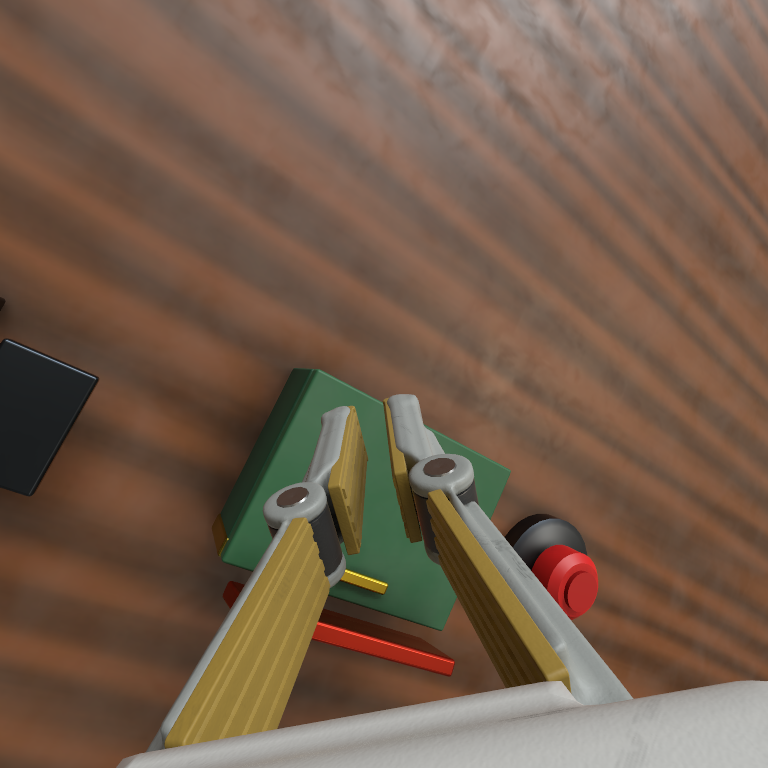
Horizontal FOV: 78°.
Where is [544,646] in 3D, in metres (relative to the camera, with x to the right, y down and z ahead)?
(0.024, 0.039, 0.071)

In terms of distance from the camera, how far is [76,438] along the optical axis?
11.01 inches

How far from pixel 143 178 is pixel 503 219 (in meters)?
0.272

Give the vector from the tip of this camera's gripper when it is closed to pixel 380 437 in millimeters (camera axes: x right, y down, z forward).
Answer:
(1, 10, 121)

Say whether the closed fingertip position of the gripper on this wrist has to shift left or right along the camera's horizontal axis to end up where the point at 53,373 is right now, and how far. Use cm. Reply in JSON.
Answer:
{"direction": "left", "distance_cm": 16.4}

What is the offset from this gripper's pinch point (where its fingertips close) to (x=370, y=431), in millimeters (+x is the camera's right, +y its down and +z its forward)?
(-5, 6, 118)

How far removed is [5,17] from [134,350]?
19.1cm

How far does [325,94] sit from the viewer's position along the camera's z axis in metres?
0.332

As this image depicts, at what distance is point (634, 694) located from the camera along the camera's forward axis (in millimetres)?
491

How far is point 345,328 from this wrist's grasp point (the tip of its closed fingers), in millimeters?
188

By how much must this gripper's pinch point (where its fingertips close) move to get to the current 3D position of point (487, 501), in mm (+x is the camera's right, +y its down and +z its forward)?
(75, 58, 156)

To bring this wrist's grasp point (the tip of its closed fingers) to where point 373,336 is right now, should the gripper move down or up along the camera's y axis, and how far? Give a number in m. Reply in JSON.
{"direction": "up", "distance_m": 0.059}

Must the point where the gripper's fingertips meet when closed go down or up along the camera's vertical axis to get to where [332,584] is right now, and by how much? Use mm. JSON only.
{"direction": "down", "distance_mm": 31}

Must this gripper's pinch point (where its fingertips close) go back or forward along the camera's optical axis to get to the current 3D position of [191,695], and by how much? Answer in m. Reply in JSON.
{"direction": "back", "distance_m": 0.095}

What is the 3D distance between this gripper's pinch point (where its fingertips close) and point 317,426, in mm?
110

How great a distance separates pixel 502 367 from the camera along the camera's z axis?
405 mm

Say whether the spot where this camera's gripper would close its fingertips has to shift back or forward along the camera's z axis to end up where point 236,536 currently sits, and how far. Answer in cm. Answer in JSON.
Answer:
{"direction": "forward", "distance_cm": 9.0}

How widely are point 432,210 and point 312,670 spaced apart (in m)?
0.359

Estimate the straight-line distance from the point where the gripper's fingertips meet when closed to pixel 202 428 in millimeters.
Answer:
180

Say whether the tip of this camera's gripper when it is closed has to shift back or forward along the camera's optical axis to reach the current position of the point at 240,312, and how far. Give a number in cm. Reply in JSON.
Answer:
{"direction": "forward", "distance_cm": 14.4}
